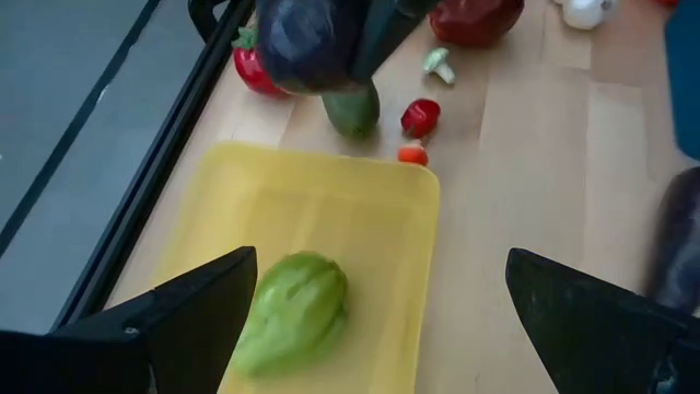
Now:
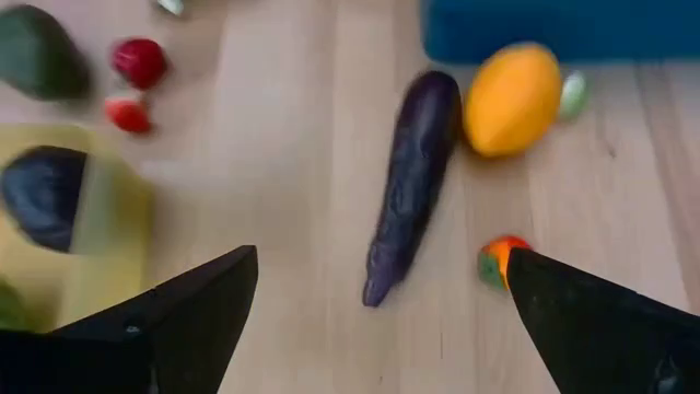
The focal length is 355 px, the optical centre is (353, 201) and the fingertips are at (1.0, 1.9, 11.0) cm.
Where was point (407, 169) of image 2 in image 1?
[686, 249]
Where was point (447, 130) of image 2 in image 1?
out of view
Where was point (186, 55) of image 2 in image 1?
[451, 114]
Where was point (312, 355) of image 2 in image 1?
out of view
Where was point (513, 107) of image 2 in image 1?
out of view
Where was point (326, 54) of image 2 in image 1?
[579, 132]
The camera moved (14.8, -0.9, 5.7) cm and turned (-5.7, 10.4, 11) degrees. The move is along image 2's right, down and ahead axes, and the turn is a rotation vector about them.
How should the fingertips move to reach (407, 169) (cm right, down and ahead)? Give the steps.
In image 1: (686, 249)
Lens distortion: small
With the camera's turn undone = (686, 249) rotated by (5.7, -10.4, -11) degrees = (581, 159)
Shift in x = 581 - 407 = 174 px
Pixels from centre = 581 - 353 = 228 px
Depth = (focal length * move right - pixels from centre * move ahead) / shift = (355 * 14.8 - 228 * 5.7) / 174 = (5254 - 1299.6) / 174 = 3954.4 / 174 = 22.7 cm
Right of the camera = (x - centre x) * depth / focal length = (407 - 353) * 22.7 / 355 = 3.5 cm
Down from the camera = (y - centre y) * depth / focal length = (169 - 201) * 22.7 / 355 = -2.0 cm
From the fingertips = (right, down, depth) - fingertips = (3.5, -2.0, 22.7) - (1.0, 1.9, 11.0) = (2.5, -3.9, 11.7) cm
If I closed now, would that point be between the fingertips? no
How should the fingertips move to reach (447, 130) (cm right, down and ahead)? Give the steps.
In image 1: out of view, so can't triangulate
Estimated depth ~ 22.3 cm
Right of the camera = (x - centre x) * depth / focal length = (447 - 353) * 22.3 / 355 = 5.9 cm
Down from the camera = (y - centre y) * depth / focal length = (130 - 201) * 22.3 / 355 = -4.5 cm
From the fingertips = (right, down, depth) - fingertips = (5.9, -4.5, 22.3) - (1.0, 1.9, 11.0) = (4.9, -6.4, 11.3) cm
If I closed now, would that point be between the fingertips? no
